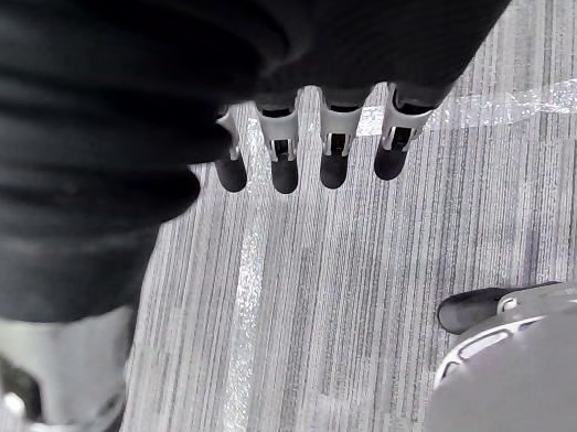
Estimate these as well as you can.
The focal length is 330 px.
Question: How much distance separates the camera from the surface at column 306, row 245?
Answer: 0.620 m

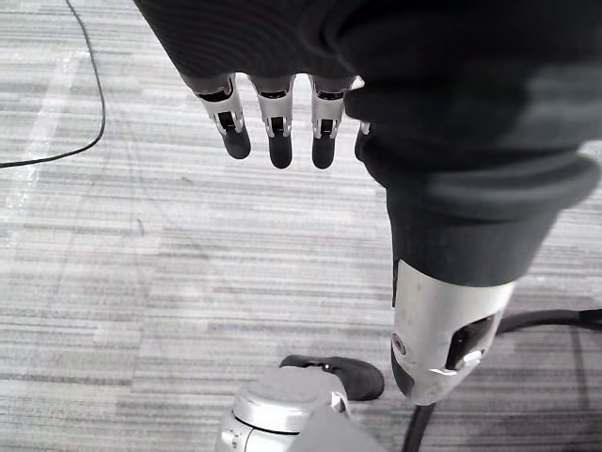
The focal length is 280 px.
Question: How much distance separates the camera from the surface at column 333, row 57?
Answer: 0.073 m

